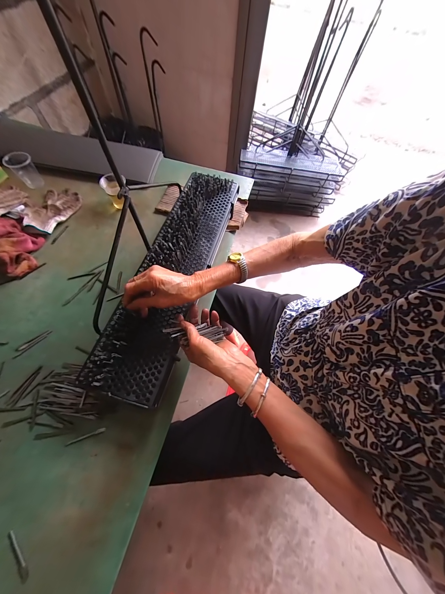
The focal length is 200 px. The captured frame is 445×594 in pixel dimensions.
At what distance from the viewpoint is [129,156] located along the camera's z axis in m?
0.722

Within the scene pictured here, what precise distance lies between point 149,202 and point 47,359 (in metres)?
0.512

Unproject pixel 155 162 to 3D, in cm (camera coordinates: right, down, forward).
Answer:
(-23.8, -47.5, 72.3)

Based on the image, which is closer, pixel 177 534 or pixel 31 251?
pixel 31 251

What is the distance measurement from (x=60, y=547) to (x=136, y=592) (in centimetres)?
67.6

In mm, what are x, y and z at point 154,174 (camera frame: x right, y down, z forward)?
(-233, -420, 702)

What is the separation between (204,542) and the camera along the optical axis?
72.4cm

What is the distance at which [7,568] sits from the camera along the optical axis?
0.969 feet

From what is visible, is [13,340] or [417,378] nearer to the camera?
[417,378]

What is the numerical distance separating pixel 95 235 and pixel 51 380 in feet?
1.236

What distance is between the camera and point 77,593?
0.287 m

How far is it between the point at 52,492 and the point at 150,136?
5.196 ft

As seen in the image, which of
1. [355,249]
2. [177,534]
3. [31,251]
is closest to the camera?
[355,249]

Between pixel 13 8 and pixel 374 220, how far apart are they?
1.502 meters

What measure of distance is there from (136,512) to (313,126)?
7.436ft

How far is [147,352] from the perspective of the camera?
384mm

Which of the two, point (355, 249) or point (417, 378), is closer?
point (417, 378)

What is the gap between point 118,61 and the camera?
830 millimetres

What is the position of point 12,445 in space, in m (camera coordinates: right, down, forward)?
(-0.368, 0.260, 0.358)

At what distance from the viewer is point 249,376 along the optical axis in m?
0.300

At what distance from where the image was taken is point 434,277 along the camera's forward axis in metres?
0.195

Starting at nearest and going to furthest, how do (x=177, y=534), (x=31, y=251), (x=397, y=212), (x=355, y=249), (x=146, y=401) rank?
(x=397, y=212)
(x=355, y=249)
(x=146, y=401)
(x=31, y=251)
(x=177, y=534)

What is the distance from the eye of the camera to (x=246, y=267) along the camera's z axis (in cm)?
39.6
